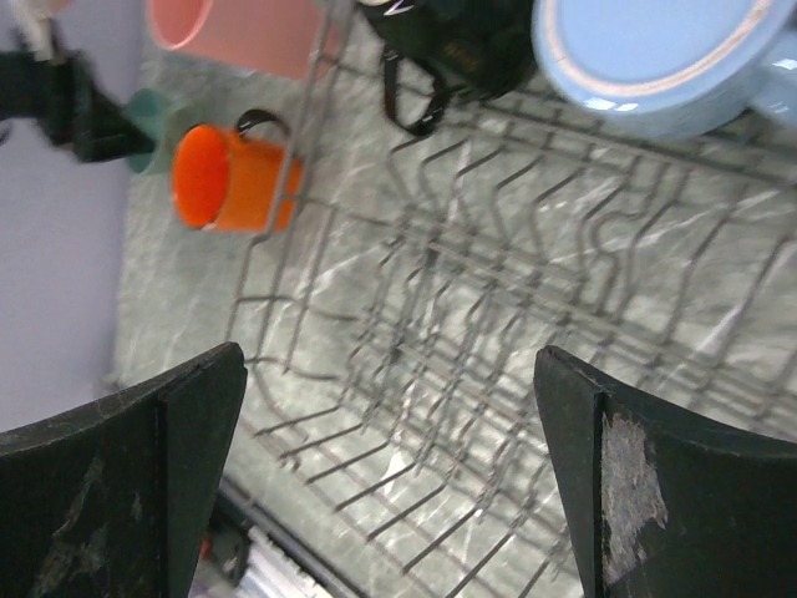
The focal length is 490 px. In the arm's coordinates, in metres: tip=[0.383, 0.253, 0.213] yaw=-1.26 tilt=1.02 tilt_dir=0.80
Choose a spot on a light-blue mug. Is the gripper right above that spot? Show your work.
Light-blue mug: at (655, 57)
Spot straight below the gripper: (590, 315)
Error right in the picture ≈ 0.051 m
Error up in the picture ≈ 0.113 m
Picture right, in the arm's axes = (cos(yaw), sin(yaw)) = (cos(-1.26), sin(-1.26)) = (0.306, -0.952)
Picture up, in the arm's axes = (-sin(yaw), cos(yaw)) = (0.952, 0.306)
Move = error right × picture right + error up × picture up = 0.051 × (0.306, -0.952) + 0.113 × (0.952, 0.306) = (0.123, -0.014) m
Target = tip + move = (0.383, 0.253) + (0.123, -0.014) = (0.506, 0.239) m
Length of the move = √(0.123² + (-0.014)²) = 0.124 m
Lined up (within 0.02 m)? 0.124 ≥ 0.02, so no
